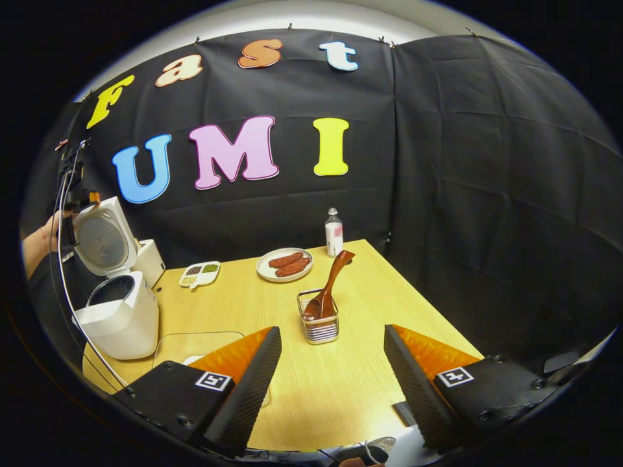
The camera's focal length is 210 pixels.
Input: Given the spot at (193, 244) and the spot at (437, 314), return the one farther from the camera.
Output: spot at (193, 244)
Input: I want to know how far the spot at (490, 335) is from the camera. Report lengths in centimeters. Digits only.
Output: 54.2
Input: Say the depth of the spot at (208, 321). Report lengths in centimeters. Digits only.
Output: 46.3
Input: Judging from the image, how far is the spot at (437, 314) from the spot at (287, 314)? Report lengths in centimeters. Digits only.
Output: 37.6
